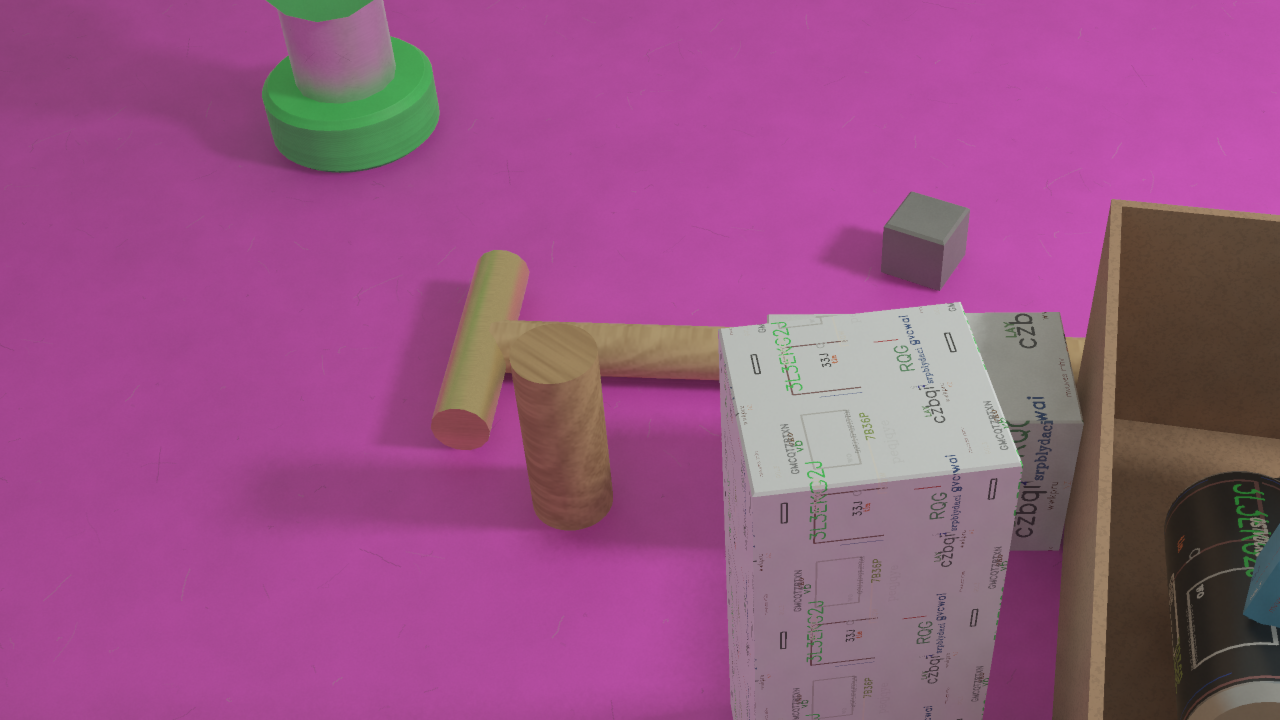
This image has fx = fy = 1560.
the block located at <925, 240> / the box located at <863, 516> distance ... 34.5 centimetres
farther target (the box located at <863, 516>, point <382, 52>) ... point <382, 52>
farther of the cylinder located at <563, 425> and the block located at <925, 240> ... the block
